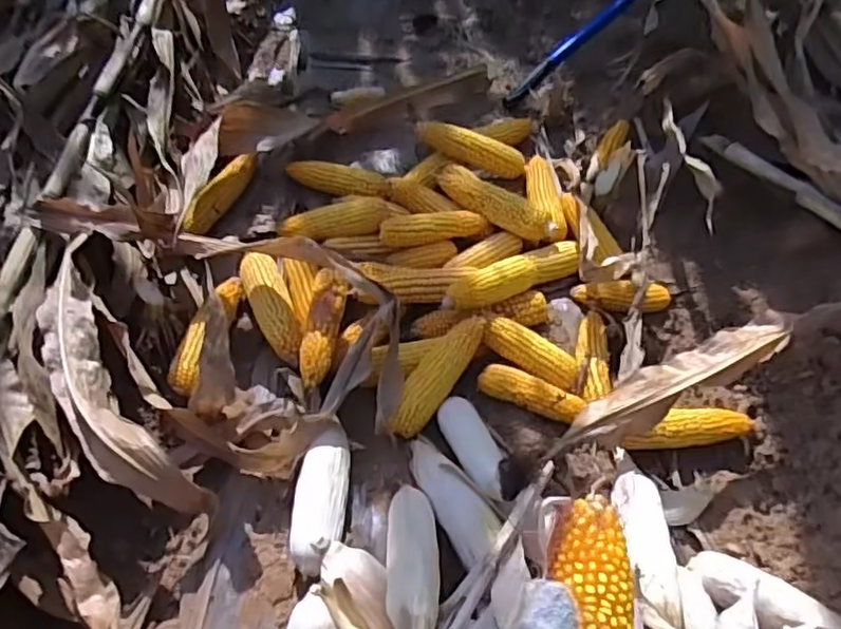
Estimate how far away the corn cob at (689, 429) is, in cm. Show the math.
Edges: (625, 438), (754, 428)
Real size ≈ 17.1 cm
Size in the image = sqrt((754 - 625)^2 + (438 - 428)^2) = 129 px
Focal length ≈ 660 px
Distance from the camera = focal length * real size / size in the image = 660 * 17.1 / 129 = 87.5 cm
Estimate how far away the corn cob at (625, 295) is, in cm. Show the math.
Edges: (569, 295), (671, 295)
Real size ≈ 15.5 cm
Size in the image = 671 - 569 = 102 px
Distance from the camera = focal length * real size / size in the image = 660 * 15.5 / 102 = 100.3 cm
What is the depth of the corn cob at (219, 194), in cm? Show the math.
Edges: (254, 154), (186, 232)
Real size ≈ 17.3 cm
Size in the image = sqrt((254 - 186)^2 + (232 - 154)^2) = 103 px
Distance from the camera = focal length * real size / size in the image = 660 * 17.3 / 103 = 110.9 cm
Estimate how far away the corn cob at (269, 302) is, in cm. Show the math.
Edges: (249, 252), (295, 366)
Real size ≈ 17.7 cm
Size in the image = sqrt((295 - 249)^2 + (366 - 252)^2) = 123 px
Distance from the camera = focal length * real size / size in the image = 660 * 17.7 / 123 = 95.0 cm
